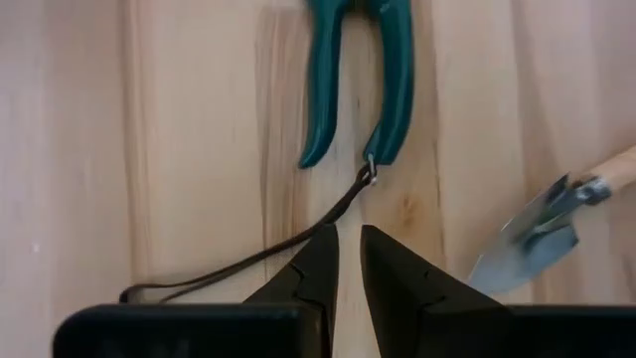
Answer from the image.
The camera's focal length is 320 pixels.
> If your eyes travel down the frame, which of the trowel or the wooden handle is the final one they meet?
the trowel
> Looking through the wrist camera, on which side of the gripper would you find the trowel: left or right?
right
